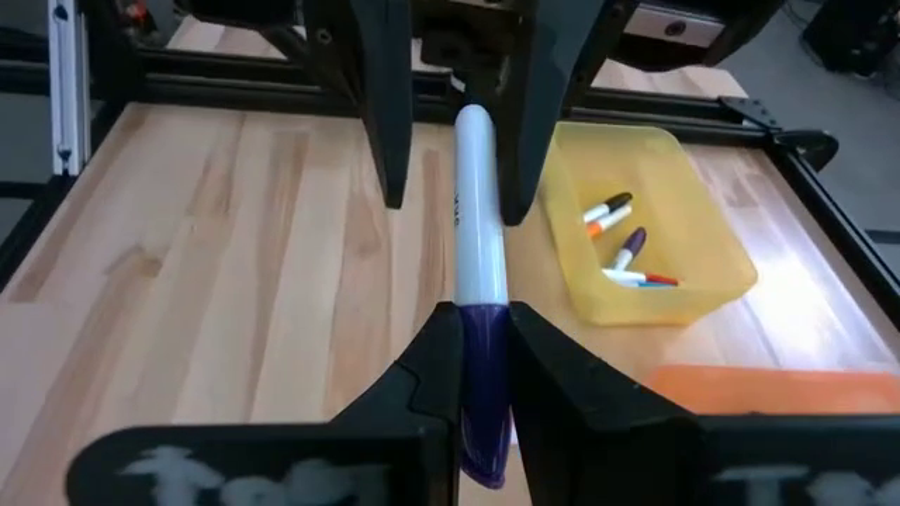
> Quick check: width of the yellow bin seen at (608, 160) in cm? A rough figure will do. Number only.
14
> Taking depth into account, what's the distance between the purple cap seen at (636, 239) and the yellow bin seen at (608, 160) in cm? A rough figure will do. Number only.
9
